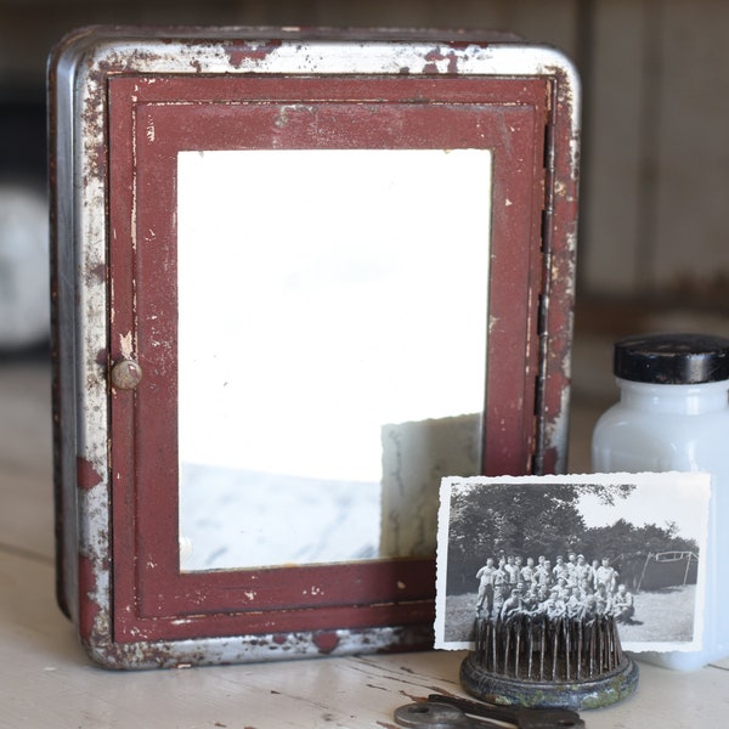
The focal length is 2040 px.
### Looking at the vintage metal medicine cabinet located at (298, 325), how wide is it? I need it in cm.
22.0 centimeters

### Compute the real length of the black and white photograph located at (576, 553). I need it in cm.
10.7 centimeters

